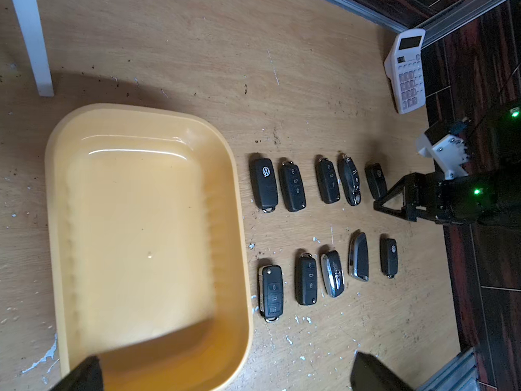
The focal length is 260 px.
Q1. What is the fingertip distance to the white shelf rack at <31, 38> in meters?
A1. I'd put it at 0.229 m.

